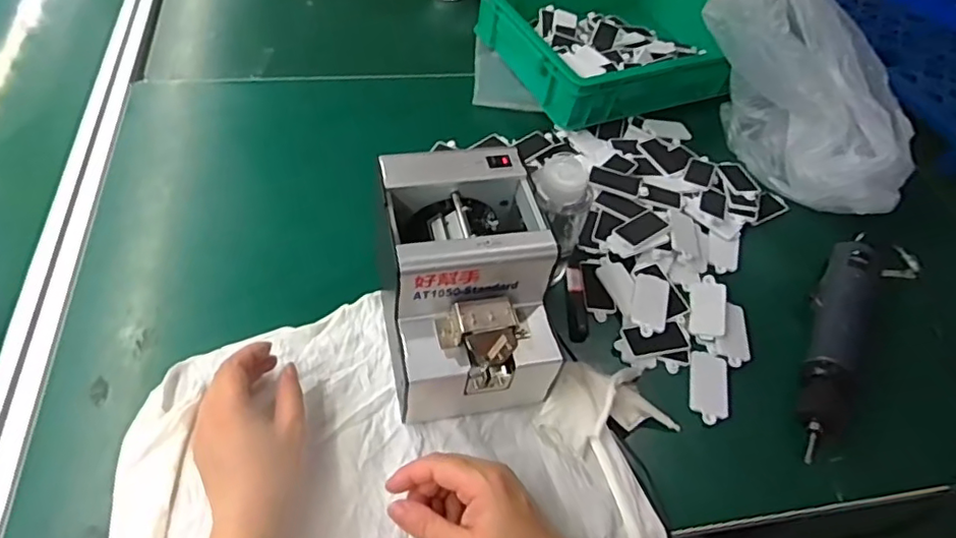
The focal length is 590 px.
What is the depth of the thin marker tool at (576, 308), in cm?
58.4
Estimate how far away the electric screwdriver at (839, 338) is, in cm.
56.0
